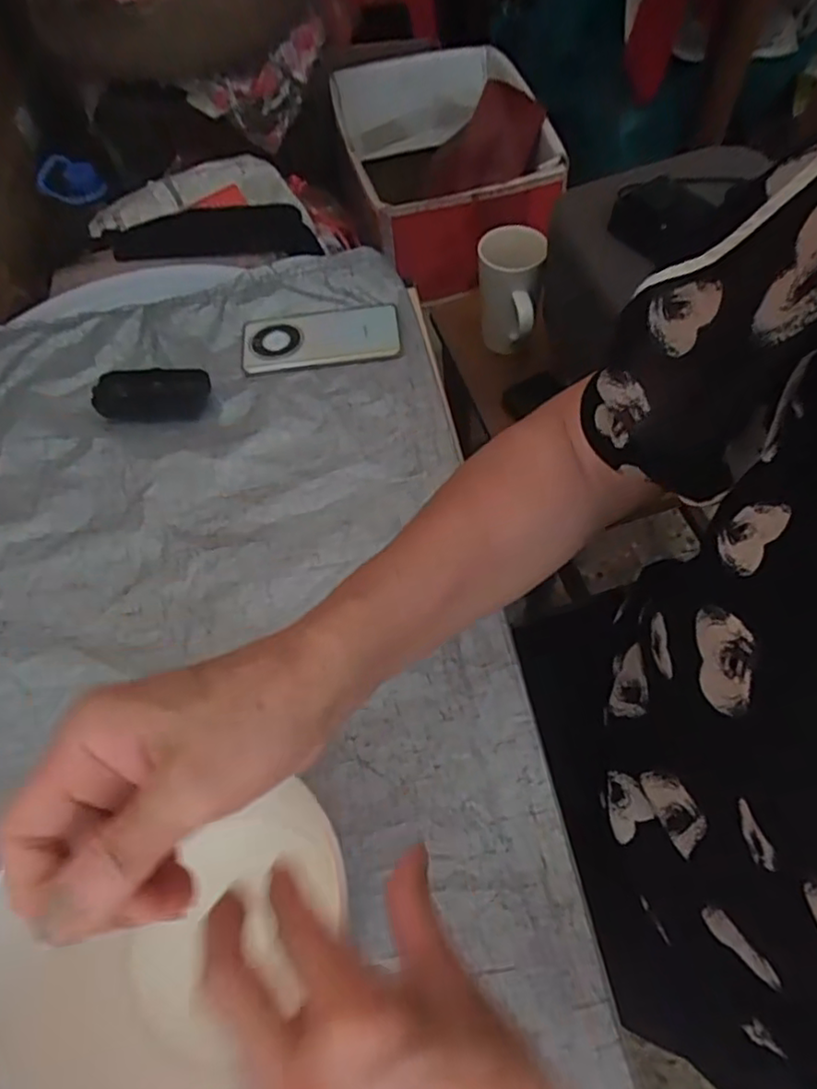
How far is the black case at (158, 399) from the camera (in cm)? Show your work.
Edges: (91, 395), (210, 395)
Real size across the line of sight ≈ 11.8 cm
Size in the image = 210 - 91 = 119 px
Focal length ≈ 650 px
Depth = focal length * real size / size in the image = 650 * 11.8 / 119 = 64.5 cm
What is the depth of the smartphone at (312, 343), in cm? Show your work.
Edges: (242, 351), (400, 330)
Real size across the line of sight ≈ 16.5 cm
Size in the image = sqrt((400 - 242)^2 + (351 - 330)^2) = 159 px
Depth = focal length * real size / size in the image = 650 * 16.5 / 159 = 67.5 cm
